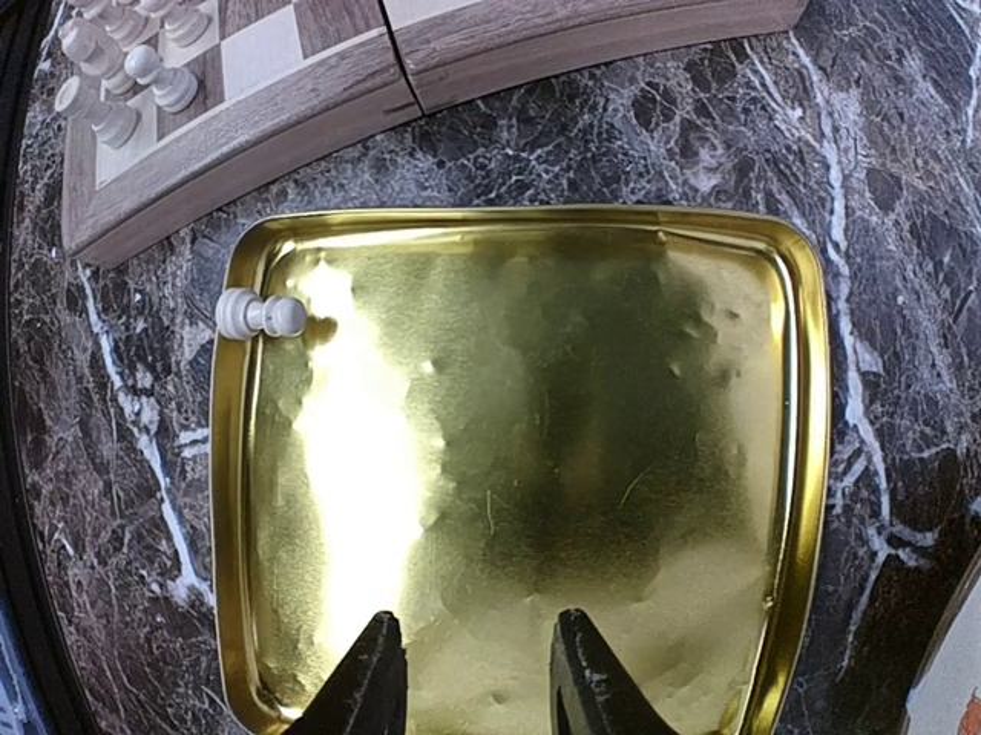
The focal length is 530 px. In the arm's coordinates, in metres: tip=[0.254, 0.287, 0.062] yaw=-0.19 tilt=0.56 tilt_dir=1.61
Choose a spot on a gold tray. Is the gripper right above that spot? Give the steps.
Gold tray: at (529, 414)
Where the gripper would land: (502, 569)
Offset right in the picture ~ 0.007 m
Offset up in the picture ~ 0.044 m
Picture right, in the arm's axes = (cos(yaw), sin(yaw)) = (cos(-0.19), sin(-0.19)) = (0.982, -0.189)
Picture up, in the arm's axes = (-sin(yaw), cos(yaw)) = (0.189, 0.982)
Move = offset right * picture right + offset up * picture up = 0.007 * (0.982, -0.189) + 0.044 * (0.189, 0.982) = (0.015, 0.042) m
New position = tip + move = (0.254, 0.287) + (0.015, 0.042) = (0.269, 0.329) m
Distance to move = sqrt(0.015**2 + 0.042**2) = 0.045 m
Lined up (within 0.02 m)? 0.045 >= 0.02, so no
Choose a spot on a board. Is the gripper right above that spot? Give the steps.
Board: at (301, 77)
Where the gripper would land: (502, 569)
Offset right in the picture ~ -0.058 m
Offset up in the picture ~ 0.145 m
Picture right, in the arm's axes = (cos(yaw), sin(yaw)) = (cos(-0.19), sin(-0.19)) = (0.982, -0.189)
Picture up, in the arm's axes = (-sin(yaw), cos(yaw)) = (0.189, 0.982)
Move = offset right * picture right + offset up * picture up = -0.058 * (0.982, -0.189) + 0.145 * (0.189, 0.982) = (-0.030, 0.153) m
New position = tip + move = (0.254, 0.287) + (-0.030, 0.153) = (0.224, 0.440) m
Distance to move = sqrt((-0.030)**2 + 0.153**2) = 0.156 m
Lined up (within 0.02 m)? 0.156 >= 0.02, so no
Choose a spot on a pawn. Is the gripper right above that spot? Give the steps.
Pawn: at (175, 84)
Where the gripper would land: (502, 569)
Offset right in the picture ~ -0.104 m
Offset up in the picture ~ 0.150 m
Picture right, in the arm's axes = (cos(yaw), sin(yaw)) = (cos(-0.19), sin(-0.19)) = (0.982, -0.189)
Picture up, in the arm's axes = (-sin(yaw), cos(yaw)) = (0.189, 0.982)
Move = offset right * picture right + offset up * picture up = -0.104 * (0.982, -0.189) + 0.150 * (0.189, 0.982) = (-0.074, 0.167) m
New position = tip + move = (0.254, 0.287) + (-0.074, 0.167) = (0.180, 0.454) m
Distance to move = sqrt((-0.074)**2 + 0.167**2) = 0.183 m
Lined up (within 0.02 m)? 0.183 >= 0.02, so no
